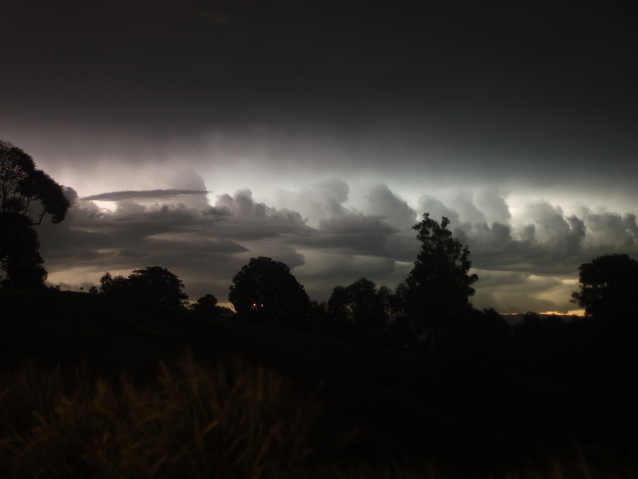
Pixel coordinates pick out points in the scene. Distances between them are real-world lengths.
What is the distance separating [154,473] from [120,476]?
287 millimetres

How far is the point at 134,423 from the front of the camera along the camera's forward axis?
4.29 m

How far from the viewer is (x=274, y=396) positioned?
4.23 m

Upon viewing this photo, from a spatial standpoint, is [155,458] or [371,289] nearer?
[155,458]

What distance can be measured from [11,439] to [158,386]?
1.40 meters

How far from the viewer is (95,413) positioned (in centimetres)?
478

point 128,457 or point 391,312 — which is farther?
point 391,312

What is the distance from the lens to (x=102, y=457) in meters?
4.08

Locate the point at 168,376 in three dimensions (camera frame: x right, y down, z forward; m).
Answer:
(-1.39, 1.26, 4.49)

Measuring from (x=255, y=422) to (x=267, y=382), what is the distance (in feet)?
1.43

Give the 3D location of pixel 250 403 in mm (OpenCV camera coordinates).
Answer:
(-573, 1375, 4080)

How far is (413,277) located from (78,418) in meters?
36.0

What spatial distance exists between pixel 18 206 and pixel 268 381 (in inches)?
847

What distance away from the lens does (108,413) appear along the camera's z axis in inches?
183

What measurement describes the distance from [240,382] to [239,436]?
1.95 feet

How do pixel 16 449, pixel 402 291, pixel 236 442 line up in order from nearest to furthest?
pixel 236 442 < pixel 16 449 < pixel 402 291

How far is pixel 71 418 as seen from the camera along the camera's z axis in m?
4.72

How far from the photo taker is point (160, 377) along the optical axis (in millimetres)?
4666

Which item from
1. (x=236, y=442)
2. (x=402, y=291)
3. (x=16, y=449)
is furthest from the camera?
(x=402, y=291)

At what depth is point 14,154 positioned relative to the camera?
21745 millimetres

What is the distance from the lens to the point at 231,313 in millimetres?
48344

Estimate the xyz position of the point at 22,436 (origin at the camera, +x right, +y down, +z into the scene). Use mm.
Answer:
(-3228, 2149, 5321)

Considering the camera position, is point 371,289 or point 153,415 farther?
point 371,289
